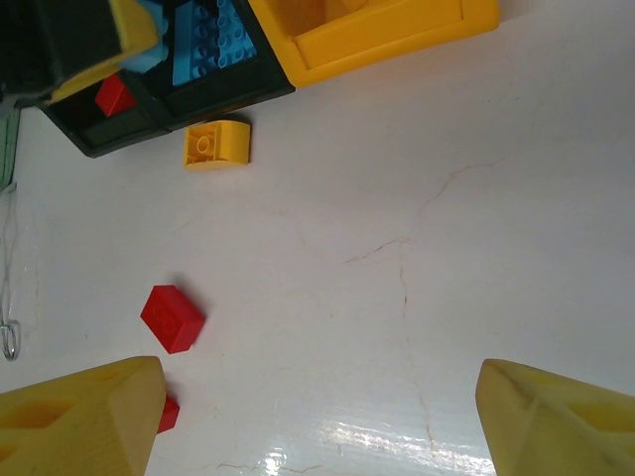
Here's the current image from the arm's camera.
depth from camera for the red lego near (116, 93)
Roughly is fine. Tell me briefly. Around 0.34 meters.
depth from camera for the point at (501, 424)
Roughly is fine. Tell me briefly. Approximately 0.08 meters.
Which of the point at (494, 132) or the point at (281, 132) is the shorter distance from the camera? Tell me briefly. Closer: the point at (494, 132)
